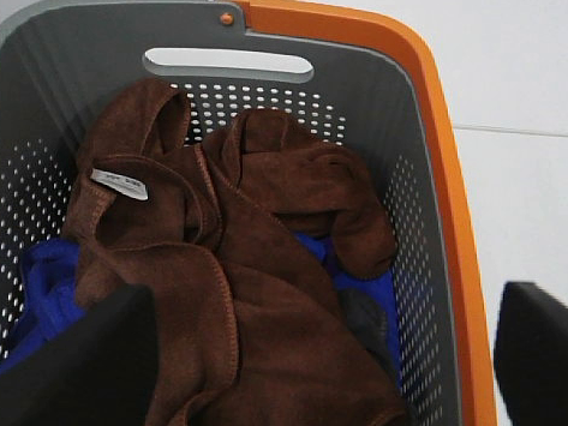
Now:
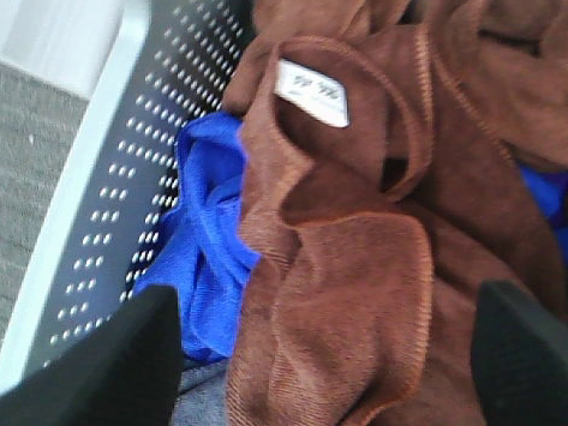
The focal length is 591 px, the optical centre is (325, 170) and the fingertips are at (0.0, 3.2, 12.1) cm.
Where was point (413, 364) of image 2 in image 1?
[228, 362]
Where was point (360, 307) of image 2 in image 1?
[176, 322]
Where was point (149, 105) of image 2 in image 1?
out of view
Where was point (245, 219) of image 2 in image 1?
[79, 284]
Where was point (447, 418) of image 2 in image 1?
[264, 407]
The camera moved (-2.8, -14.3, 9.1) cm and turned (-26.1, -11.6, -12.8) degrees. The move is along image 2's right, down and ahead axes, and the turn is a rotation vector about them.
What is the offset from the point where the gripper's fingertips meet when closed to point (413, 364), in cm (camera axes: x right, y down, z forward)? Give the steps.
In image 1: (228, 362)
Lens distortion: small
Corrected for the turn = (228, 362) rotated by (26.1, 11.6, 12.8) degrees = (342, 75)
Parallax in y = 75 - 364 = -289 px
Pixels from centre = 75 - 170 = -95 px
Depth = (focal length * move down - pixels from centre * move ahead) / parallax = (591 * (-14.3) - (-95) * 9.1) / (-289) = (-8451.3 - (-864.5)) / (-289) = -7586.8 / (-289) = 26.3 cm
Right of the camera = (x - centre x) * depth / focal length = (413 - 325) * 26.3 / 591 = 3.9 cm
Down from the camera = (y - centre y) * depth / focal length = (364 - 170) * 26.3 / 591 = 8.6 cm
Offset = (right, down, depth) - fingertips = (3.9, 8.6, 26.3) - (0.0, 3.2, 12.1) = (3.9, 5.4, 14.2) cm
Between the fingers? no
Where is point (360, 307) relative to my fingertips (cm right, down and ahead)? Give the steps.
In image 1: (176, 322)
Lens distortion: small
Corrected for the turn = (176, 322) rotated by (26.1, 11.6, 12.8) degrees = (301, 26)
Parallax in y = 26 - 307 = -281 px
Pixels from centre = 26 - 170 = -144 px
Depth = (focal length * move down - pixels from centre * move ahead) / parallax = (591 * (-14.3) - (-144) * 9.1) / (-281) = (-8451.3 - (-1310.4)) / (-281) = -7140.9 / (-281) = 25.4 cm
Right of the camera = (x - centre x) * depth / focal length = (360 - 325) * 25.4 / 591 = 1.5 cm
Down from the camera = (y - centre y) * depth / focal length = (307 - 170) * 25.4 / 591 = 5.9 cm
Offset = (right, down, depth) - fingertips = (1.5, 5.9, 25.4) - (0.0, 3.2, 12.1) = (1.5, 2.7, 13.3) cm
Between the fingers? no
